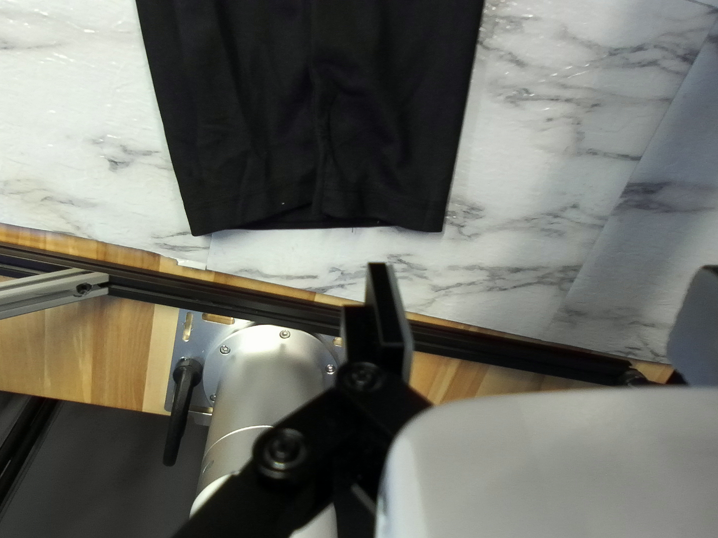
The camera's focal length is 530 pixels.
So how far away from us is pixel (87, 237) in this picture? Use inches. Leave out the unit.
15.9

So how far away from us is pixel (129, 145) in this picture? Use inches. Leave out the unit.
14.7

So how far away from us is pixel (293, 59) in this picture? Use inches. Leave out the unit.
14.1

So how far away from us is pixel (590, 220) in this picture? Use inches. Leave out the unit.
17.4

